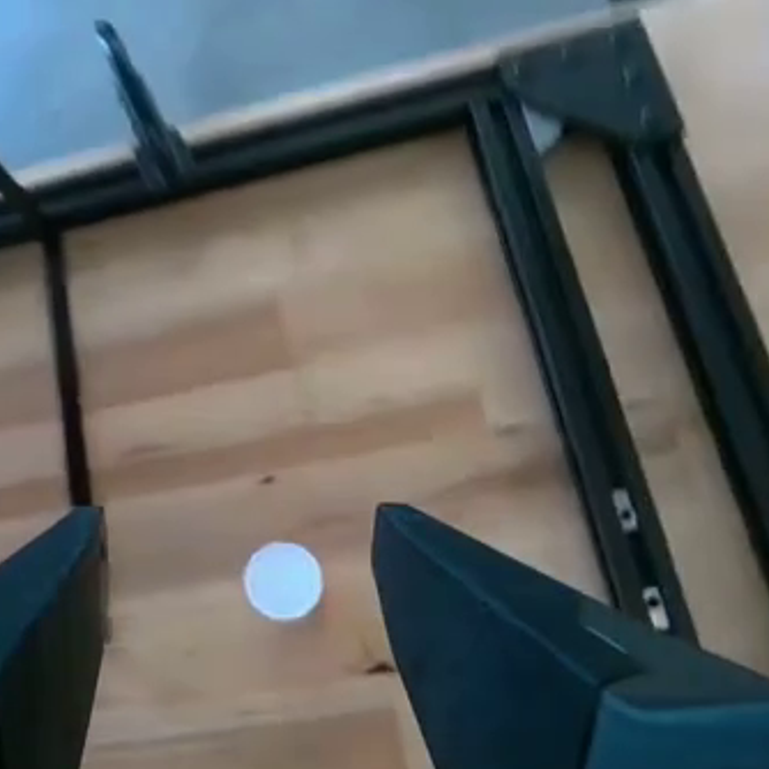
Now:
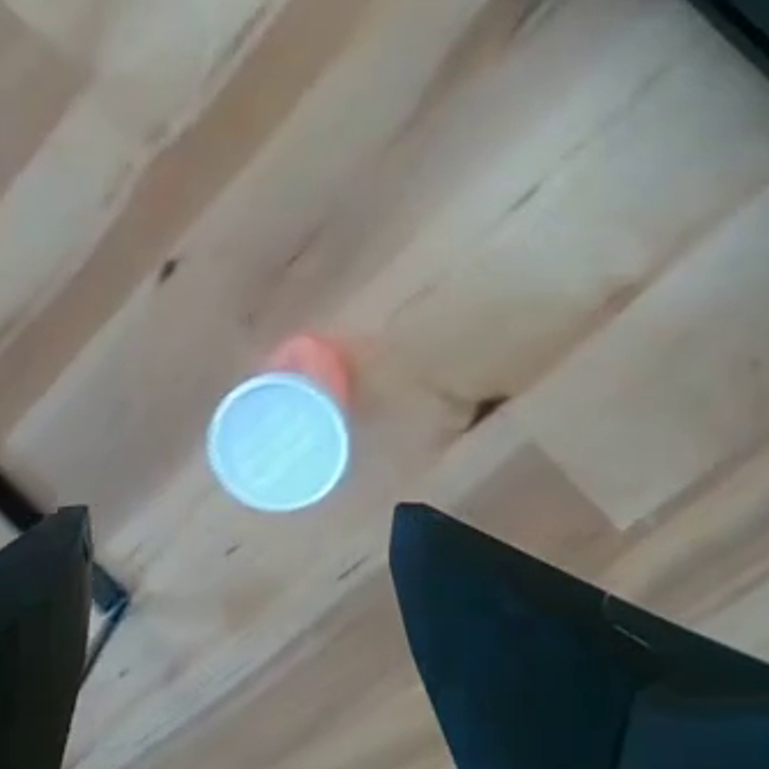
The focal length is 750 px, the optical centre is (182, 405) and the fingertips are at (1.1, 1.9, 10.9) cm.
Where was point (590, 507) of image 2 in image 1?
[404, 766]
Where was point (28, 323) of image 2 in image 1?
[173, 454]
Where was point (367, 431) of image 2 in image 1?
[309, 639]
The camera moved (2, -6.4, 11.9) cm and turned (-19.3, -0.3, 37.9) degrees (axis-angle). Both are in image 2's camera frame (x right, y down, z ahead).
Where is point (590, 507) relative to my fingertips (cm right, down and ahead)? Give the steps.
Same point in image 1: (404, 766)
Lens distortion: small
Without the rotation = (404, 766) rotated by (19.3, 0.3, -37.9) degrees = (481, 312)
Disparity in y = 312 - 507 = -195 px
Pixels from centre = 312 - 405 = -93 px
Depth = (focal length * move down - pixels from centre * move ahead) / disparity = (750 * (-6.4) - (-93) * 11.9) / (-195) = (-4800 - (-1106.7)) / (-195) = -3693.3 / (-195) = 18.9 cm
Right of the camera = (x - centre x) * depth / focal length = (590 - 182) * 18.9 / 750 = 10.3 cm
Down from the camera = (y - centre y) * depth / focal length = (507 - 405) * 18.9 / 750 = 2.6 cm
Offset = (right, down, depth) - fingertips = (10.3, 2.6, 18.9) - (1.1, 1.9, 10.9) = (9.2, 0.7, 8.0) cm
Between the fingers? no
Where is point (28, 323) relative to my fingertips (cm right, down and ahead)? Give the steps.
Same point in image 1: (173, 454)
Lens distortion: small
Without the rotation = (173, 454) rotated by (19.3, 0.3, -37.9) degrees = (126, 209)
Disparity in y = 209 - 323 = -114 px
Pixels from centre = 209 - 405 = -196 px
Depth = (focal length * move down - pixels from centre * move ahead) / disparity = (750 * (-6.4) - (-196) * 11.9) / (-114) = (-4800 - (-2332.4)) / (-114) = -2467.6 / (-114) = 21.6 cm
Right of the camera = (x - centre x) * depth / focal length = (28 - 182) * 21.6 / 750 = -4.4 cm
Down from the camera = (y - centre y) * depth / focal length = (323 - 405) * 21.6 / 750 = -2.4 cm
Offset = (right, down, depth) - fingertips = (-4.4, -2.4, 21.6) - (1.1, 1.9, 10.9) = (-5.5, -4.3, 10.7) cm
Between the fingers? no
